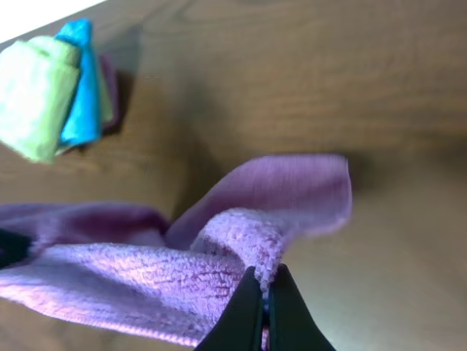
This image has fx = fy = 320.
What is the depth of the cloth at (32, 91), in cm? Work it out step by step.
Physical size ≈ 16.4 cm
Opposite edges: (1, 141), (63, 42)
Size in pixels = √((63 - 1)² + (141 - 42)²) = 117 px
Distance = focal length × physical size / size in pixels = 320 × 16.4 / 117 = 44.9 cm
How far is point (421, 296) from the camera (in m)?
0.252
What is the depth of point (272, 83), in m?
0.377
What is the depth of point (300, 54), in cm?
37.3
